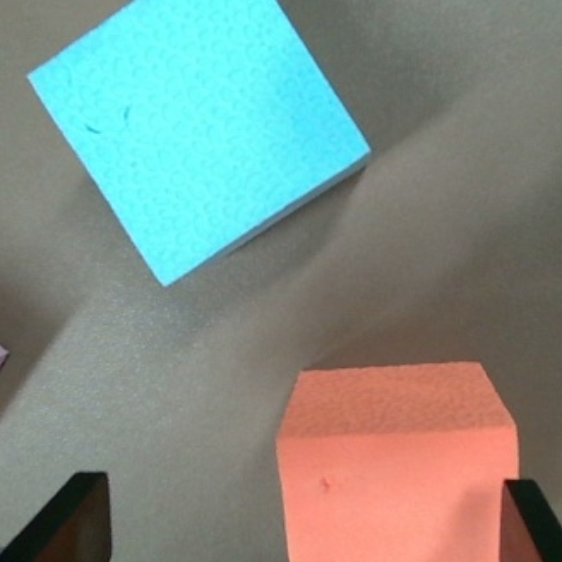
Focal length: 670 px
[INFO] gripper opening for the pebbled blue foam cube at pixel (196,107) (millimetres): 58
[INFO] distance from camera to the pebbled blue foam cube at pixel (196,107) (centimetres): 15.3
